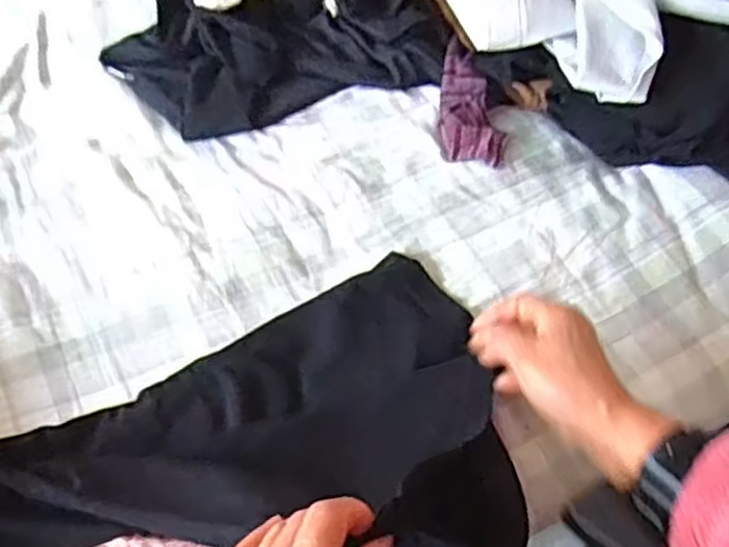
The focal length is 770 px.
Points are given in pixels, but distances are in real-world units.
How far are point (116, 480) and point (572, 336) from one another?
1.021 feet

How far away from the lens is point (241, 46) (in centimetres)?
82.7

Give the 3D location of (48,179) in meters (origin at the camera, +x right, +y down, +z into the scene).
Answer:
(-0.287, -0.084, 0.780)

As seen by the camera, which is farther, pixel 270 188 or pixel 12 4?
pixel 12 4

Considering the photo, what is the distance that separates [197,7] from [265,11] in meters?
0.07

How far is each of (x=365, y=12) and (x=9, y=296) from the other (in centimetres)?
44.4

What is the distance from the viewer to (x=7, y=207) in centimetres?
75.9

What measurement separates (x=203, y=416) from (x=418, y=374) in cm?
16.1

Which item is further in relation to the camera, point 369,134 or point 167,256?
point 369,134

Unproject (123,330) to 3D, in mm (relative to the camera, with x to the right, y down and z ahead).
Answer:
(-187, 47, 650)

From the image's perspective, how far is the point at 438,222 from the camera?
68.3cm

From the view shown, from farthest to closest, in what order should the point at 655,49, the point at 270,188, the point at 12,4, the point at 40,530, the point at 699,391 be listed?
the point at 12,4
the point at 270,188
the point at 655,49
the point at 699,391
the point at 40,530

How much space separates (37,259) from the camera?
0.71 m

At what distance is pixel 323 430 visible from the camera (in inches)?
22.42

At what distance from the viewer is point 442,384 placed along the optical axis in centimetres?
57.6

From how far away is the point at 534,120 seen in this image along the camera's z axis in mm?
771

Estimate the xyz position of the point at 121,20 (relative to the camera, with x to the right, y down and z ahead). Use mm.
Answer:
(-268, -285, 957)

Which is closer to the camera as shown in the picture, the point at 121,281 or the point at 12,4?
the point at 121,281

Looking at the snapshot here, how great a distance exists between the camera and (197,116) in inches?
31.44

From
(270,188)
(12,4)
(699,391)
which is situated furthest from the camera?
(12,4)

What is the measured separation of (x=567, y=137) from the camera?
0.75 meters

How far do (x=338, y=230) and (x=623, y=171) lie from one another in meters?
0.27

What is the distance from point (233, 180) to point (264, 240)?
87 millimetres
